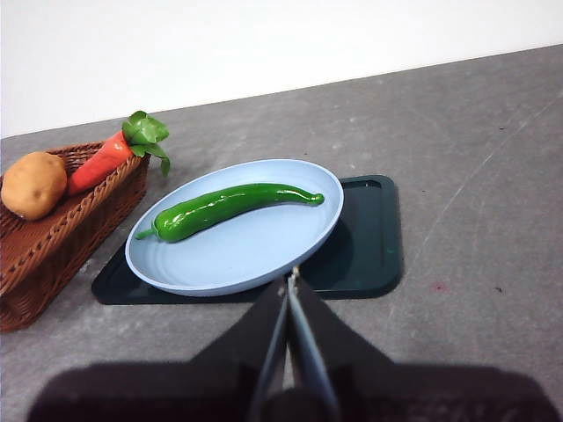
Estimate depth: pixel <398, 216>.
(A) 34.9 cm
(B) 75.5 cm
(A) 34.9 cm

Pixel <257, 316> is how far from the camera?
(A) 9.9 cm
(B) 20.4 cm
(A) 9.9 cm

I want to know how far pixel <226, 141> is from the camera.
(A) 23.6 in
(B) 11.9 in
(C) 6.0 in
(A) 23.6 in

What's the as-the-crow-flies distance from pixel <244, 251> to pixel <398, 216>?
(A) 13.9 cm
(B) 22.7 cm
(A) 13.9 cm

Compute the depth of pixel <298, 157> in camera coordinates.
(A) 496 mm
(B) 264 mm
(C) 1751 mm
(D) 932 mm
(A) 496 mm

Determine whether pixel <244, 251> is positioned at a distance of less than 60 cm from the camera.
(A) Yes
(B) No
(A) Yes

